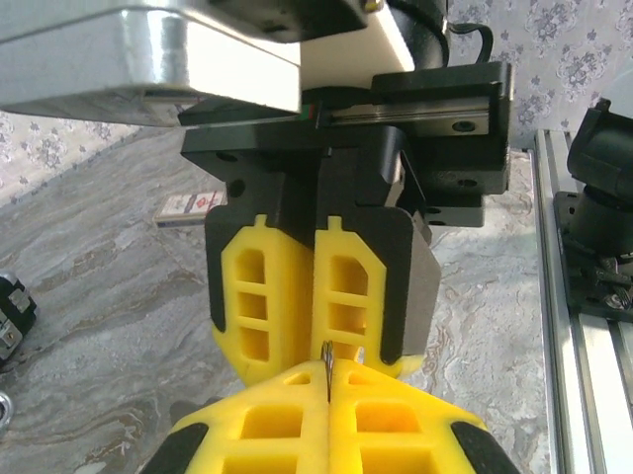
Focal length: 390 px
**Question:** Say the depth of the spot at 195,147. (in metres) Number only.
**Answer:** 0.120

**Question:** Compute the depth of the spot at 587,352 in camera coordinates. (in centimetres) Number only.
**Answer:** 31.2

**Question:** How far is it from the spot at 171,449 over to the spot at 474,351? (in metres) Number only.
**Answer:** 0.307

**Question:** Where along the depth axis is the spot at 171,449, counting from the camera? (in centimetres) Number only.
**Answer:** 5.8

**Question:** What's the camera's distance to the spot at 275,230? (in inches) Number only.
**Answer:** 4.3

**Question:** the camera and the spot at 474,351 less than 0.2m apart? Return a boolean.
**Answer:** False

